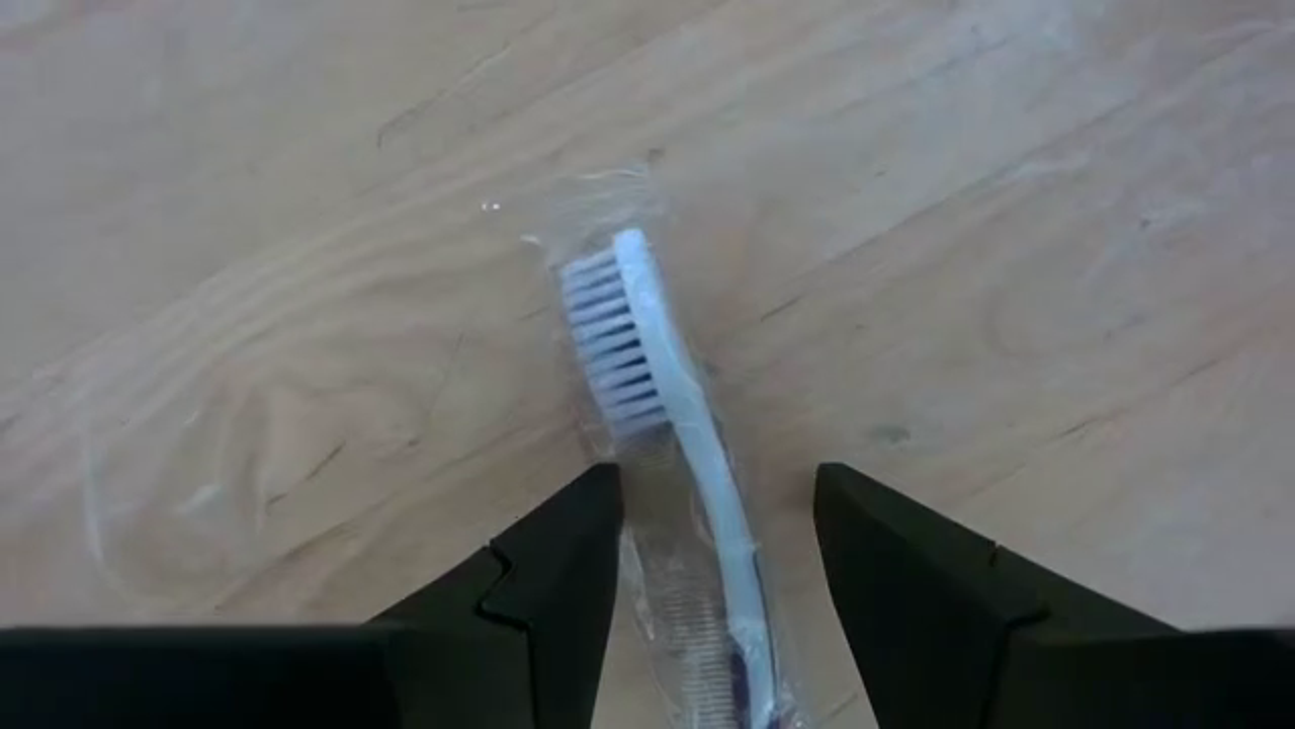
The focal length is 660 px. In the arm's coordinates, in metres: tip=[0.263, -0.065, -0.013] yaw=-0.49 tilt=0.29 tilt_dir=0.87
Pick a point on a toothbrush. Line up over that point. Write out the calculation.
Toothbrush: at (640, 373)
Spot straight below the gripper: (713, 485)
Error right in the picture ≈ -0.012 m
Error up in the picture ≈ 0.018 m
Picture right, in the arm's axes = (cos(yaw), sin(yaw)) = (cos(-0.49), sin(-0.49)) = (0.882, -0.471)
Picture up, in the arm's axes = (-sin(yaw), cos(yaw)) = (0.471, 0.882)
Move = error right × picture right + error up × picture up = -0.012 × (0.882, -0.471) + 0.018 × (0.471, 0.882) = (-0.002, 0.022) m
Target = tip + move = (0.263, -0.065) + (-0.002, 0.022) = (0.261, -0.043) m
Distance to move = √((-0.002)² + 0.022²) = 0.022 m
Lined up before the move (within 0.02 m)? 0.022 ≥ 0.02, so no
